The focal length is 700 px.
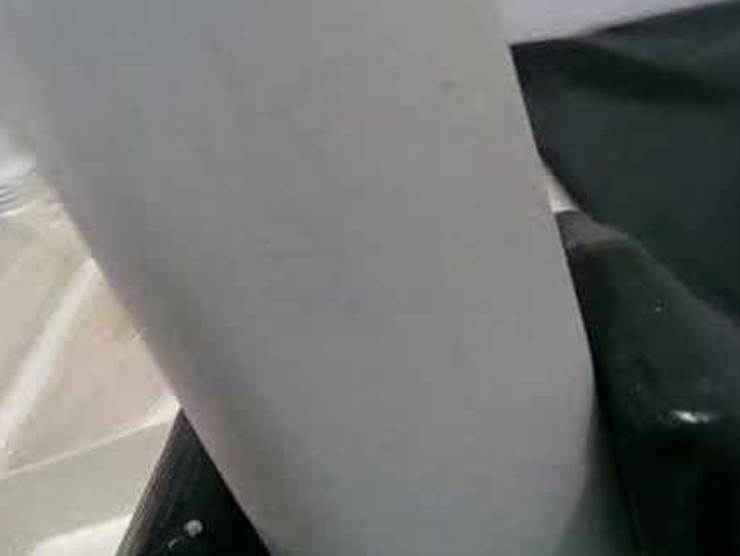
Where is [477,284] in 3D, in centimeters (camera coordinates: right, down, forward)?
(0.9, 0.0, 5.5)

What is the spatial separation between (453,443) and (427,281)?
13 mm

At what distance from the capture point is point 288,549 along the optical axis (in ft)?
0.203

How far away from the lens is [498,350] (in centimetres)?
5.6

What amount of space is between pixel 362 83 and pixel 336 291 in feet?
0.054

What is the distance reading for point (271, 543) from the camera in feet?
0.206

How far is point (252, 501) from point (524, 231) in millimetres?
33

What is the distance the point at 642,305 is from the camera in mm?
63

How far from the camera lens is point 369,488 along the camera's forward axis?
5.7 cm

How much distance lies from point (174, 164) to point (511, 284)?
2.9 centimetres

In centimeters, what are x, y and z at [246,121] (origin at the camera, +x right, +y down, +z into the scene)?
(-1.0, -1.3, 5.5)

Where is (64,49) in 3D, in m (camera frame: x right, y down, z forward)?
(-0.025, -0.019, 0.056)

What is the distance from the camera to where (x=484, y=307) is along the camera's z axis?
0.055 m

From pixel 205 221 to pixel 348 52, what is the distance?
18 millimetres

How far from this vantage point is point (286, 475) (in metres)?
0.057

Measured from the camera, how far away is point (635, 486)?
0.196 ft

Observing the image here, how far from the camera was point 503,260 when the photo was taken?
56 mm
